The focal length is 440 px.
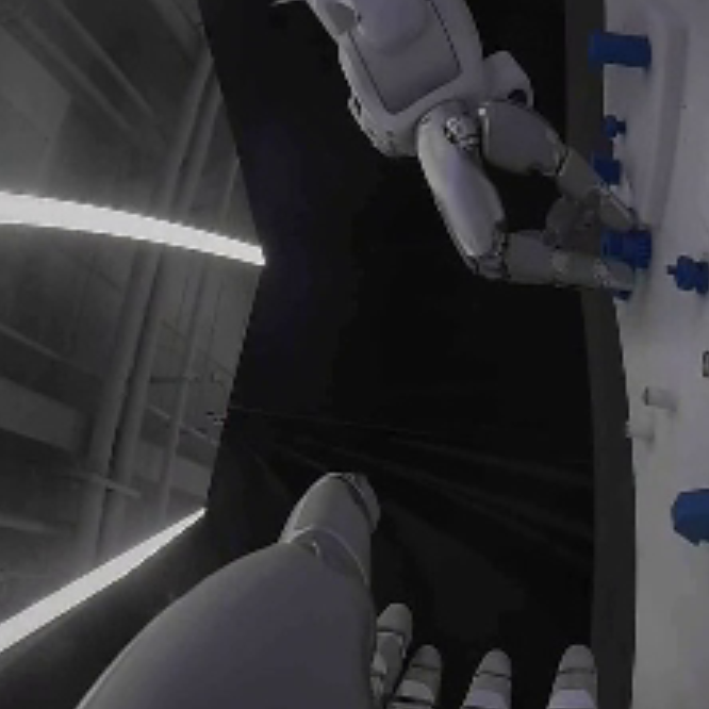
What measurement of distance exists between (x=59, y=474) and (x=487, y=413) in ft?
6.499

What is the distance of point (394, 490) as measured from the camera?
1105 mm

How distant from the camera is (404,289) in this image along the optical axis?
4.312ft

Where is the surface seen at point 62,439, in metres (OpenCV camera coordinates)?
(-1.373, 0.256, 1.764)

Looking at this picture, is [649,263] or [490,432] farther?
[490,432]

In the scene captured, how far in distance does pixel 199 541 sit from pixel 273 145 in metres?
0.994

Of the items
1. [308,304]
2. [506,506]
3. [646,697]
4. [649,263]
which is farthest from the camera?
[308,304]

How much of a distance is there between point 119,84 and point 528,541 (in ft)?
8.655

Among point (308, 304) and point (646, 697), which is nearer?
point (646, 697)

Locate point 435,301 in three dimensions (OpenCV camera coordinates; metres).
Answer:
(0.233, -0.125, 1.282)

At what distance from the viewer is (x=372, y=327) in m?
1.326

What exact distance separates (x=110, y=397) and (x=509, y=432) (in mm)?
1688

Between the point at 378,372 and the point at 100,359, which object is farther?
the point at 100,359

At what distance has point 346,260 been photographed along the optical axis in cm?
141.8

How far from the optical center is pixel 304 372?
133.9 centimetres

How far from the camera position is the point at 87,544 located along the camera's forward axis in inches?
66.82

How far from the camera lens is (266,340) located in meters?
1.420

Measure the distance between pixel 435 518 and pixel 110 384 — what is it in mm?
1578

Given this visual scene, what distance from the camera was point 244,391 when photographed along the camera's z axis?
137.1 cm

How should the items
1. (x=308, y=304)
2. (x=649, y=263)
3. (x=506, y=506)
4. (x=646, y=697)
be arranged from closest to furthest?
1. (x=646, y=697)
2. (x=649, y=263)
3. (x=506, y=506)
4. (x=308, y=304)

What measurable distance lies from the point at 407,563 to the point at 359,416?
379 mm

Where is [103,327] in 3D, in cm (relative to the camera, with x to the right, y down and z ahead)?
(-134.4, -18.1, 217.2)

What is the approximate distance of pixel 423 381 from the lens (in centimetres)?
122.5
